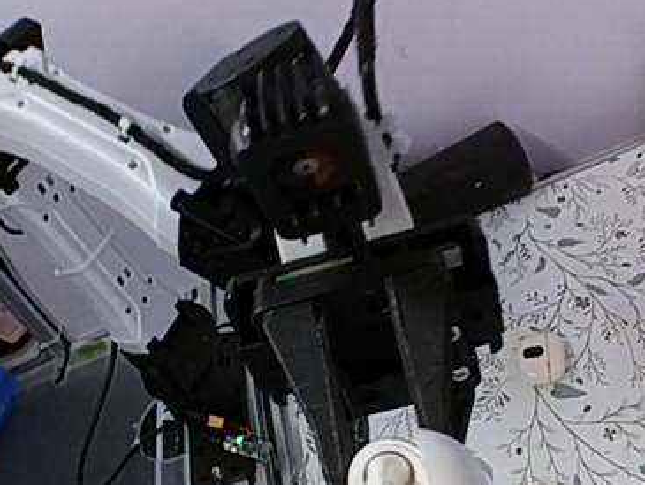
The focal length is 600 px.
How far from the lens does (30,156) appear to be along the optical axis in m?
0.371

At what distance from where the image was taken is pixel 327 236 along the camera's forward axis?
0.225 m

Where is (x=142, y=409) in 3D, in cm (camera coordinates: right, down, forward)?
(-21.7, 19.7, 67.9)

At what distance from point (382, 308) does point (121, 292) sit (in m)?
0.343

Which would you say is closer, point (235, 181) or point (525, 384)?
point (235, 181)

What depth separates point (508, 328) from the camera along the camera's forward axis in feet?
1.899

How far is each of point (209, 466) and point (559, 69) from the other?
2.045 feet

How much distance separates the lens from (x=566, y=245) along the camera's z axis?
629 mm

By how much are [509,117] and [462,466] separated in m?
0.659

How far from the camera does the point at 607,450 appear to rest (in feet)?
1.448

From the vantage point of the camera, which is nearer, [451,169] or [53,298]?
[451,169]

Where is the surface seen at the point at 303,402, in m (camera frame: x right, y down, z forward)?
(-0.007, 0.050, 0.185)

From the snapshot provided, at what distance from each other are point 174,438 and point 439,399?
20.74 inches

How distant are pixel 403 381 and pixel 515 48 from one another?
574 mm

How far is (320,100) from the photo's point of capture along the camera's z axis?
0.155 m

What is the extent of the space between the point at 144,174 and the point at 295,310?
180 mm

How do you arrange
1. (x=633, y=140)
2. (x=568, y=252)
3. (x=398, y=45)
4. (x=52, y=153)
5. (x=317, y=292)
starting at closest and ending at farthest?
(x=317, y=292) < (x=52, y=153) < (x=568, y=252) < (x=398, y=45) < (x=633, y=140)

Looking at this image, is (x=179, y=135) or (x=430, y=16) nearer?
(x=179, y=135)

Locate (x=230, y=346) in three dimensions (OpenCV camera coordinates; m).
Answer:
(-0.093, 0.104, 0.600)

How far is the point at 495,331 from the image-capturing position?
22.9 cm

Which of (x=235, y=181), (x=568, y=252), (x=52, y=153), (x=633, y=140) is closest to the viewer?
(x=235, y=181)

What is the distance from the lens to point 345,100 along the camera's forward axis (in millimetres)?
157

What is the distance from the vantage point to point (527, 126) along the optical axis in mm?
747
